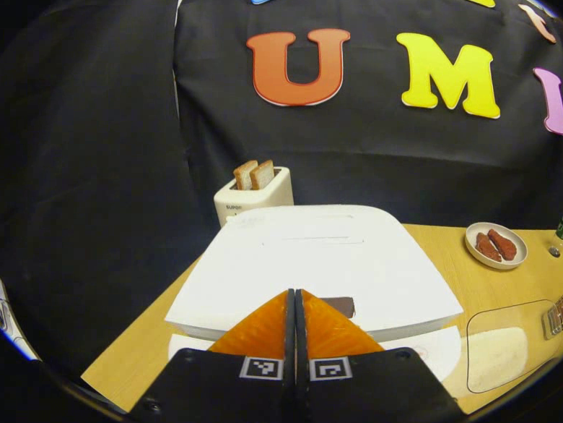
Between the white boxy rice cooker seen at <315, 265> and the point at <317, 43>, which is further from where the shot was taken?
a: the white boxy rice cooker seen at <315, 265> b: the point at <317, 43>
b
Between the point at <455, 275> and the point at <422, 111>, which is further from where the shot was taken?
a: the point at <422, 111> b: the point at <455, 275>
a
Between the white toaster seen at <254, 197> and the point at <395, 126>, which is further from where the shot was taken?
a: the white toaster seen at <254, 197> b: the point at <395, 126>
b
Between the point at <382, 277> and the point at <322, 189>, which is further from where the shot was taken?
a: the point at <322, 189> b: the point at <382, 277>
a
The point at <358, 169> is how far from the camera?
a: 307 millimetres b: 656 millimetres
b
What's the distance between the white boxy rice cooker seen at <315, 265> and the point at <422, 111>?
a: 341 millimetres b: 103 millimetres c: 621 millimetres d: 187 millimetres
c
